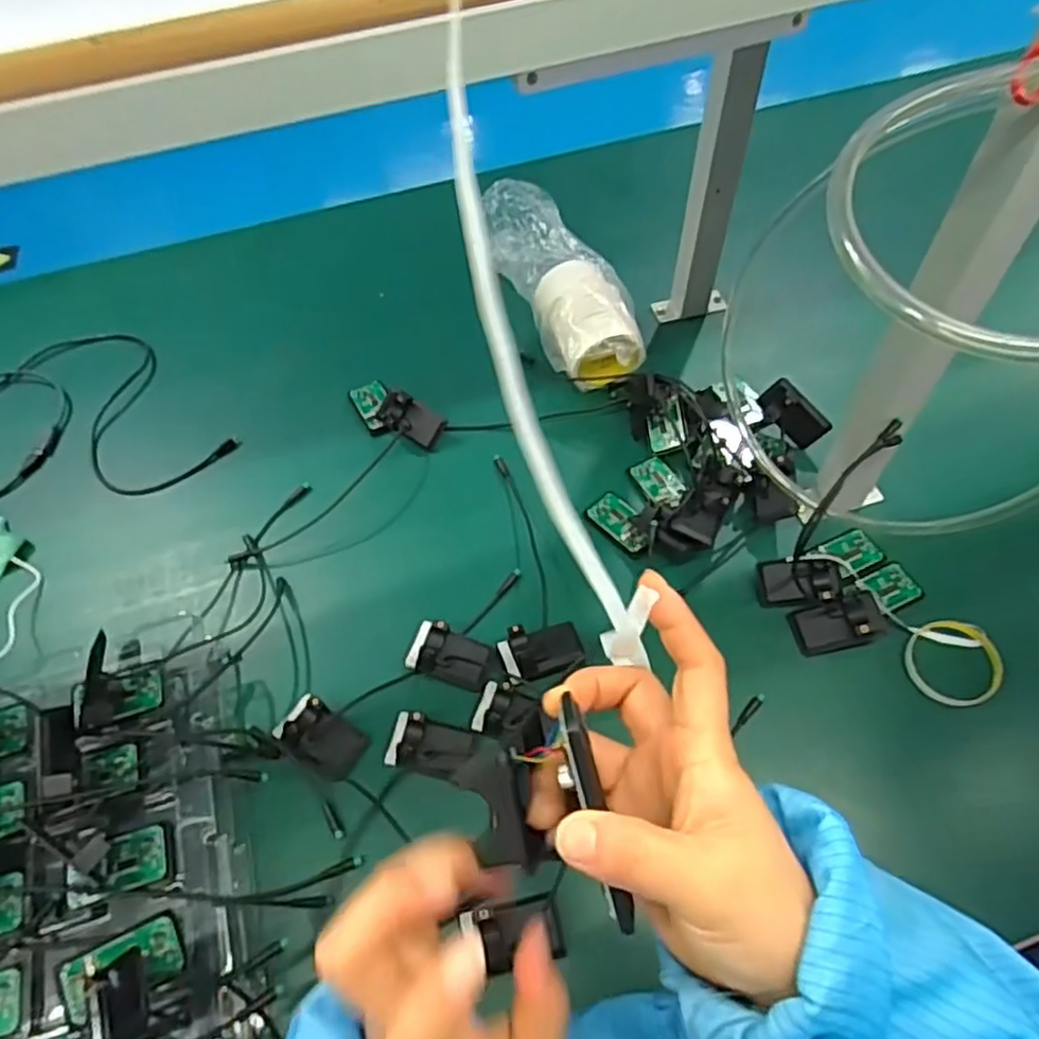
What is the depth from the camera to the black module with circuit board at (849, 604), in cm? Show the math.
Opposite edges: (787, 620), (921, 594)
Actual size parallel to the image plane: about 13.5 cm
Apparent size = sqrt((921 - 787)^2 + (620 - 594)^2) = 136 px
Focal length: about 700 px
Depth = focal length * actual size / apparent size = 700 * 13.5 / 136 = 69.5 cm
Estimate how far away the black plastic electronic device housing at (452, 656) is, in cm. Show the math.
Opposite edges: (415, 634), (500, 672)
Actual size parallel to the image plane: about 9.1 cm
Apparent size = sqrt((500 - 415)^2 + (672 - 634)^2) = 93 px
Depth = focal length * actual size / apparent size = 700 * 9.1 / 93 = 68.5 cm
